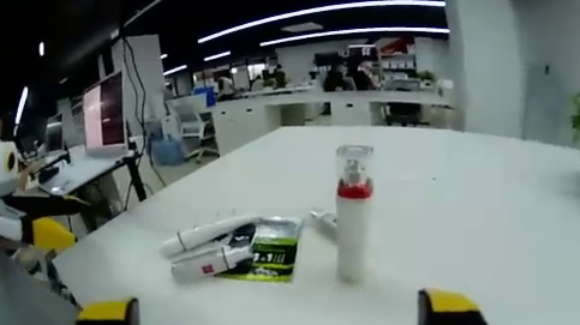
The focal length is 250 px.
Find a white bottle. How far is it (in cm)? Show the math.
Position in the image: (356, 186)
Edge pixels: (336, 214), (369, 214)
Apparent size = 369 - 336 = 33 px
True size: about 3.5 cm
Distance from the camera = focal length * true size / apparent size = 250 * 3.5 / 33 = 26.5 cm
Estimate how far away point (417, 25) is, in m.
4.11
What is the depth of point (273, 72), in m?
5.29
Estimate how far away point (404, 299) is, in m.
0.25
